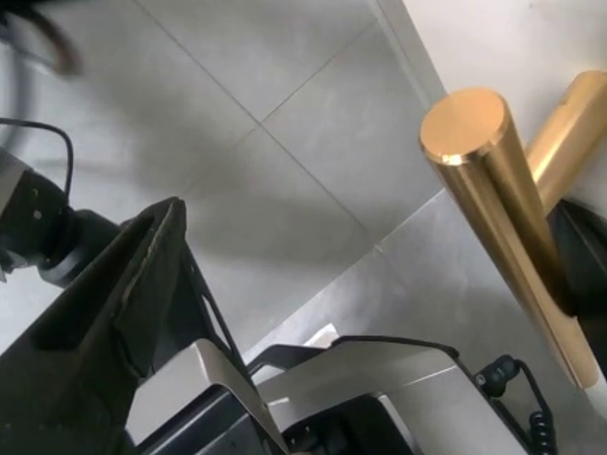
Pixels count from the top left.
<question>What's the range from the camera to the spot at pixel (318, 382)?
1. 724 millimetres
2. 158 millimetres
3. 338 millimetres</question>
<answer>1. 724 millimetres</answer>
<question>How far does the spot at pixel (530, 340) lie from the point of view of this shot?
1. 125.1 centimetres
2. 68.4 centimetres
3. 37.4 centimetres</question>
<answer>2. 68.4 centimetres</answer>
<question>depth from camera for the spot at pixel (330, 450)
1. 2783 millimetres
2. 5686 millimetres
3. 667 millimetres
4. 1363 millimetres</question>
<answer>3. 667 millimetres</answer>
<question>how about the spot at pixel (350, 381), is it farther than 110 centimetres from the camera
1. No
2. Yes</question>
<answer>1. No</answer>
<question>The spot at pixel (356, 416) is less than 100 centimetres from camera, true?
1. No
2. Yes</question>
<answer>2. Yes</answer>
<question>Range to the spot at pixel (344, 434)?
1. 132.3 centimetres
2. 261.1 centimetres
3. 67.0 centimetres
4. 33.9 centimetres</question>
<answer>3. 67.0 centimetres</answer>
